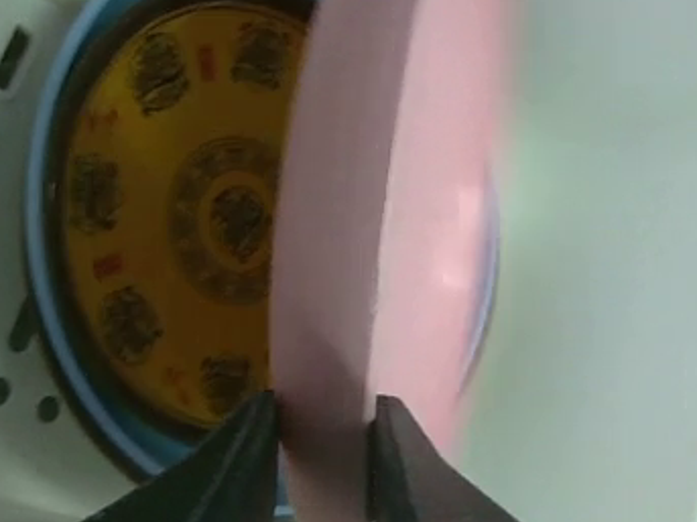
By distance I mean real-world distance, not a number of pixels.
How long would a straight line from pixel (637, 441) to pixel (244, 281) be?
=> 190 millimetres
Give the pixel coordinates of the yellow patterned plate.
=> (189, 210)
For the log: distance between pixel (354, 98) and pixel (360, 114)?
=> 3 millimetres
